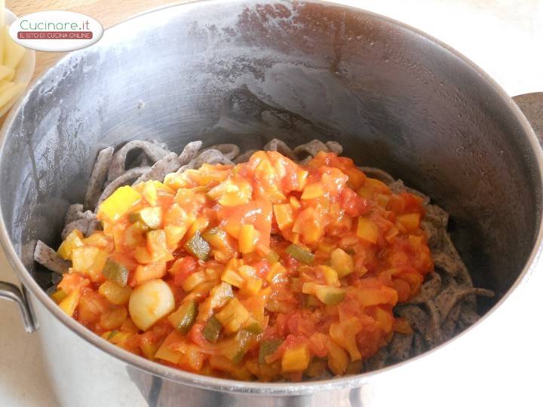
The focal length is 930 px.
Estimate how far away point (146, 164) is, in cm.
49.3
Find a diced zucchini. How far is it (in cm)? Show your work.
Position in the image: (215, 300)
Edge pixels: (198, 319), (230, 285)
Apparent span = √((230 - 198)² + (319 - 285)²) = 47 px
Real span ≈ 2.1 cm
Depth = focal length × real span / apparent span = 930 × 2.1 / 47 = 41.6 cm
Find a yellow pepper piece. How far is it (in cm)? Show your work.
Position in the image: (118, 203)
Edge pixels: (99, 218), (136, 191)
Apparent span = √((136 - 99)² + (218 - 191)²) = 46 px
Real span ≈ 2.2 cm
Depth = focal length × real span / apparent span = 930 × 2.2 / 46 = 44.5 cm
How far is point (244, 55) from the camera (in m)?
0.48
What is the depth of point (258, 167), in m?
0.45
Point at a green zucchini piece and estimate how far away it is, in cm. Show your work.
Position in the image: (184, 316)
Edge pixels: (176, 328), (194, 301)
Apparent span = √((194 - 176)² + (328 - 301)²) = 32 px
Real span ≈ 1.5 cm
Depth = focal length × real span / apparent span = 930 × 1.5 / 32 = 43.6 cm
